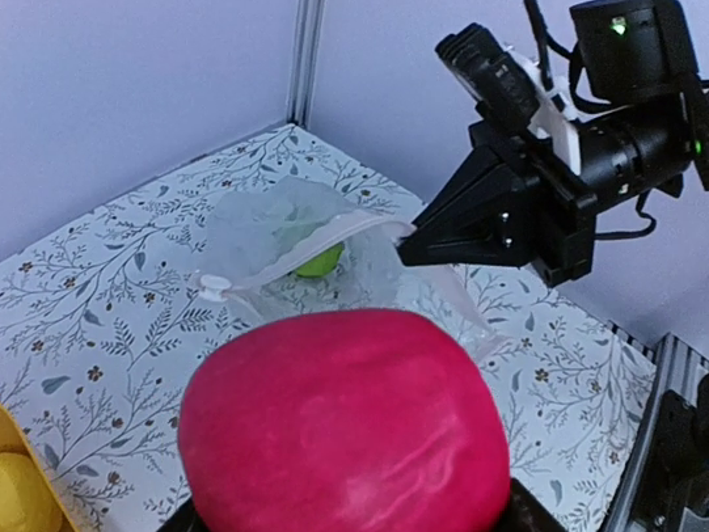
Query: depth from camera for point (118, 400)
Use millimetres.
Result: ~367 mm
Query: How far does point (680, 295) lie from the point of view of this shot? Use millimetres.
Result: ~513 mm
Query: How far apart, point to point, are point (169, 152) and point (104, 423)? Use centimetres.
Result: ~41.1 cm
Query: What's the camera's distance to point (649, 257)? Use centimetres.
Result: ~52.2 cm
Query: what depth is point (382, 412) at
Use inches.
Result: ~2.9 in
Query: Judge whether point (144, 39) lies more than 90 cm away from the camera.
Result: no
